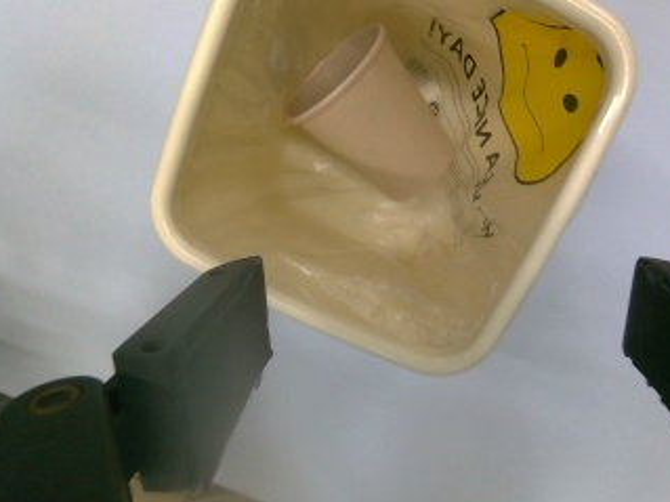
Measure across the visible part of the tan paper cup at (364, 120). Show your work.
True size ~ 10.5 cm
Edge pixels: (327, 57), (409, 196)
Apparent size = sqrt((409 - 327)**2 + (196 - 57)**2) = 161 px
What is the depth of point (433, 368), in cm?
19.4
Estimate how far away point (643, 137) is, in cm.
31.1
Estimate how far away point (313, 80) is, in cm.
29.7
